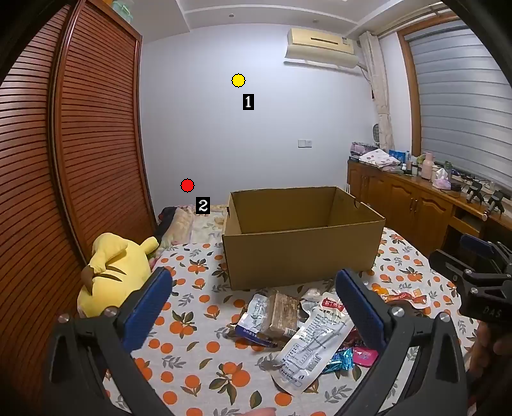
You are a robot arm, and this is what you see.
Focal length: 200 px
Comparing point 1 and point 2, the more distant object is point 2.
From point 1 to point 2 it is 4.3 ft.
